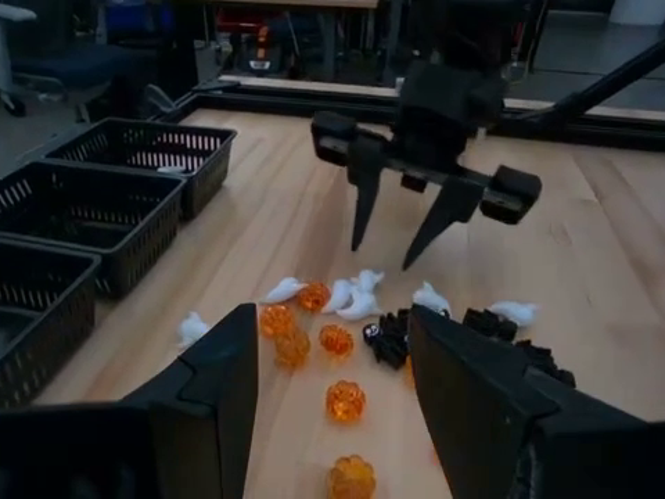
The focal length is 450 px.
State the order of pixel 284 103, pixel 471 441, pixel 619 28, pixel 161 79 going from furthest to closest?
pixel 619 28, pixel 161 79, pixel 284 103, pixel 471 441

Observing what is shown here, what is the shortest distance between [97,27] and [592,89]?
2.699 metres

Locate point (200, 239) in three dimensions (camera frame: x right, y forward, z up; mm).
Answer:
(-115, 385, 9)

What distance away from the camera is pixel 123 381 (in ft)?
0.858

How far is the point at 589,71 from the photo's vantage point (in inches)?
134.12

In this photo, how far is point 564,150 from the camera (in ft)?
1.875

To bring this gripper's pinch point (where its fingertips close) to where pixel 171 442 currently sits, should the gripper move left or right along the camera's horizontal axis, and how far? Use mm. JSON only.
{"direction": "left", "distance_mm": 23}

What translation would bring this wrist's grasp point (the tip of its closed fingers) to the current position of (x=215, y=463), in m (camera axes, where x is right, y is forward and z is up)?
(-0.023, -0.044, -0.012)

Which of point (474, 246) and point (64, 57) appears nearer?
point (474, 246)

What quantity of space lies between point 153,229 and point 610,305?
0.343 meters

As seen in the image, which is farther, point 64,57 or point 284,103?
point 64,57

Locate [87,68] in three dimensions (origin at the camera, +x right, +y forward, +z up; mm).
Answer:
(-1161, 2074, 858)

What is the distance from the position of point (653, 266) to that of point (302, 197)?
1.019 ft

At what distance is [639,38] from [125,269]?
5495mm

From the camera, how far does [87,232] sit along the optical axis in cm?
39.3

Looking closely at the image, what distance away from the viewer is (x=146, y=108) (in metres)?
0.600

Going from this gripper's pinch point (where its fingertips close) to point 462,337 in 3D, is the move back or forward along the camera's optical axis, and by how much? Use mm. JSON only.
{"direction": "back", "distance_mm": 20}

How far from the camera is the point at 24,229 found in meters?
0.373

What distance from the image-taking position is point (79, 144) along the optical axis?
0.431 m

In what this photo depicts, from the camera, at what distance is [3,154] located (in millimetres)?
2457

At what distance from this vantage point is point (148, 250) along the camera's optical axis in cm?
33.4

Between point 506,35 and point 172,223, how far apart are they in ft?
0.953

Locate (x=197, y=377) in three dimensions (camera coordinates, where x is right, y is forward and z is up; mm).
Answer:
(-21, 67, -19)

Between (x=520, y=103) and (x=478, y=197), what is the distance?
1.300 feet

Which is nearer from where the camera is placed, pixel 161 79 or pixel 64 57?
pixel 64 57

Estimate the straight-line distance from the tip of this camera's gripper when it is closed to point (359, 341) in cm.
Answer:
19.1

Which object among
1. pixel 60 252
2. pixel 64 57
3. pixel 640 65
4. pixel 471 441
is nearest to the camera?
pixel 471 441
